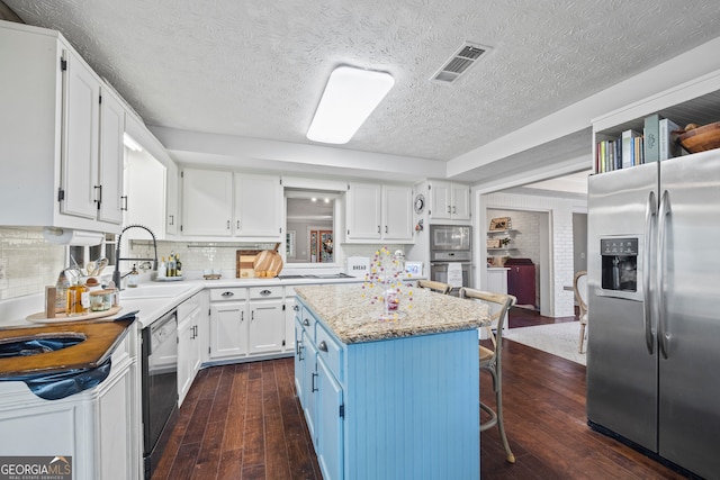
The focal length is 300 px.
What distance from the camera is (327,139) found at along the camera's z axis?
2.67 meters

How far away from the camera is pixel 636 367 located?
1.87 meters

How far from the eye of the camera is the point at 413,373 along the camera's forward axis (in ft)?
4.38

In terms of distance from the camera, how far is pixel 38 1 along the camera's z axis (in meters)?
1.44

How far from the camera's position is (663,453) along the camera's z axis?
175 cm

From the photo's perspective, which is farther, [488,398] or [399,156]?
[399,156]

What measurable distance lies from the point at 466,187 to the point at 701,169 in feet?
9.15

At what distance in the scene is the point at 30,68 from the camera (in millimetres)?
1293

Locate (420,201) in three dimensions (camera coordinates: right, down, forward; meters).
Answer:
(0.85, -0.54, 4.27)

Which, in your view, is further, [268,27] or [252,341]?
[252,341]

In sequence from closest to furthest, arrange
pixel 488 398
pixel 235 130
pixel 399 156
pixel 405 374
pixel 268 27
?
pixel 405 374 → pixel 268 27 → pixel 488 398 → pixel 235 130 → pixel 399 156

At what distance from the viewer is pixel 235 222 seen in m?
3.57

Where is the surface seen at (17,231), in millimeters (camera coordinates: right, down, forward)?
(-1762, -46, 1549)

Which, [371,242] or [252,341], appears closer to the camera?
[252,341]

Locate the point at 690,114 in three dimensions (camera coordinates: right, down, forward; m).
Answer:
(2.02, -0.77, 1.84)

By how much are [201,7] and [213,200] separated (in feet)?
7.58

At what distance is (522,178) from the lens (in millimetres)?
3639

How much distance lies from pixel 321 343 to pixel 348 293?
0.59 metres

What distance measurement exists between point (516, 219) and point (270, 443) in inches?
273

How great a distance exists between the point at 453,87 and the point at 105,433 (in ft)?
8.83

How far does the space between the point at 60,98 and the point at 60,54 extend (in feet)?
0.63

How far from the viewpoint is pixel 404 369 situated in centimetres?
132

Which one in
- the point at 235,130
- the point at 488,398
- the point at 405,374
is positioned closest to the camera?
the point at 405,374
